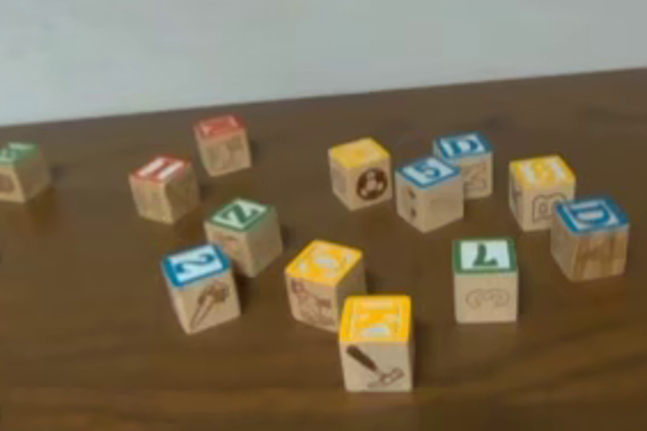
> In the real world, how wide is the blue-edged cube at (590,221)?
Probably around 3.8 cm.
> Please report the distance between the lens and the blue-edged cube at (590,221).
Somewhere near 37.8 cm.
